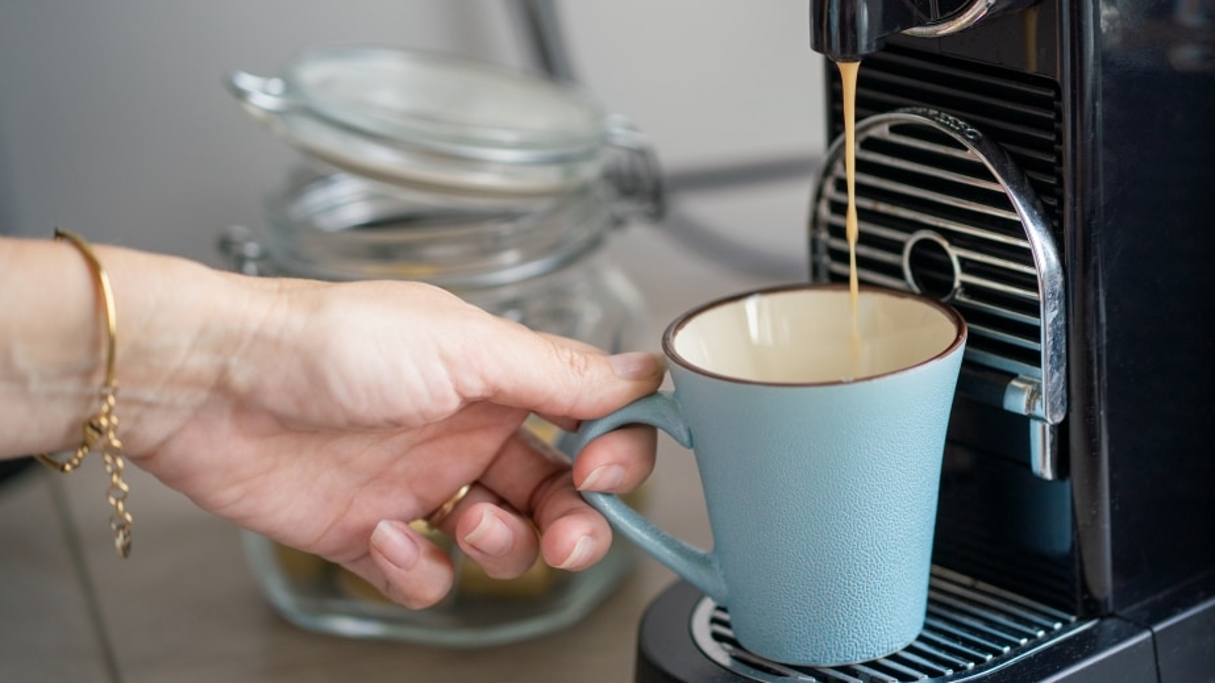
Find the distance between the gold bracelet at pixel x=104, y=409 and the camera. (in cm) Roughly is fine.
63 centimeters

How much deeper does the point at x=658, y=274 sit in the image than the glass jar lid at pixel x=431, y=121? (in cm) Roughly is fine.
22 centimeters

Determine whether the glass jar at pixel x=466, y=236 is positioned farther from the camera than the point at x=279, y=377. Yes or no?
yes

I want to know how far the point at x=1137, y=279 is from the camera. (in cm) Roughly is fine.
63 centimeters

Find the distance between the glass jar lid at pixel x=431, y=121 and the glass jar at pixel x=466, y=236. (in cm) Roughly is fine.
4 centimeters

